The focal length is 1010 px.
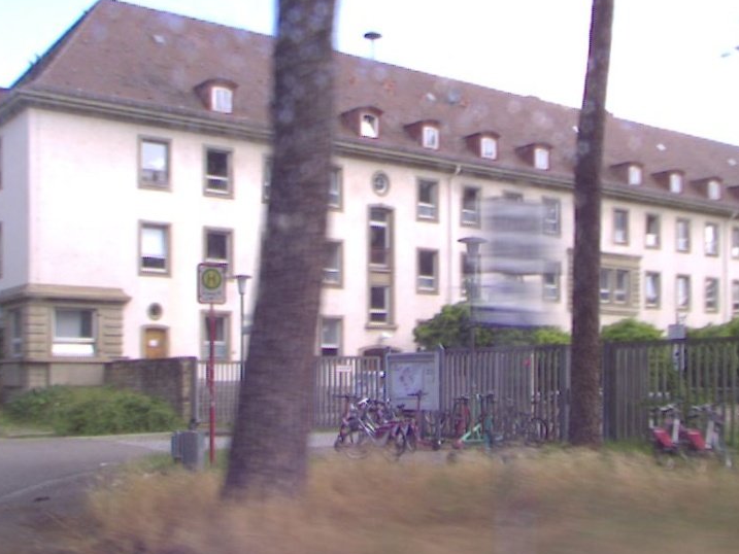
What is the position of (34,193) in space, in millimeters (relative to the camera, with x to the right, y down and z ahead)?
(-13074, -3099, 39957)

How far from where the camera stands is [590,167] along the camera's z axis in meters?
17.9

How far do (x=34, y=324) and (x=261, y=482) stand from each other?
3309 centimetres

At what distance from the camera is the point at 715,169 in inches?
2903

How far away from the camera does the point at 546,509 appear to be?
946 centimetres

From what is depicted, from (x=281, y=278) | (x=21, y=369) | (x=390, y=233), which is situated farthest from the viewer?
(x=390, y=233)

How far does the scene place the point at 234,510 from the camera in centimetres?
805

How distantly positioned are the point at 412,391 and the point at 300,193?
43.8ft

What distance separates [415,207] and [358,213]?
11.6ft

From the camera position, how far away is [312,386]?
9.73m

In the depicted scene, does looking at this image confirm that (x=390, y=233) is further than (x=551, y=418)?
Yes

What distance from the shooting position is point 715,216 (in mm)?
66020

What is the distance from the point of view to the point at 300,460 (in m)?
9.41

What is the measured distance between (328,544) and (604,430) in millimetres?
14230

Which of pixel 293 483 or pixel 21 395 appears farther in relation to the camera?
pixel 21 395

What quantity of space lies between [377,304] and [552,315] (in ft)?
158

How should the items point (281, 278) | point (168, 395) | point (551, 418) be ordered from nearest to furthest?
point (281, 278)
point (551, 418)
point (168, 395)

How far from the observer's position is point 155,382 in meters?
37.7

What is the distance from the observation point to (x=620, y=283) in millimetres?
61960

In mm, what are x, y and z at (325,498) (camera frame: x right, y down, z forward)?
(-405, 1918, 8956)

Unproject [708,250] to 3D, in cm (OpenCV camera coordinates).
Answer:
(2176, -156, 6556)

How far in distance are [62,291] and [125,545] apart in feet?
108

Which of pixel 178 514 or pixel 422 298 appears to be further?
pixel 422 298
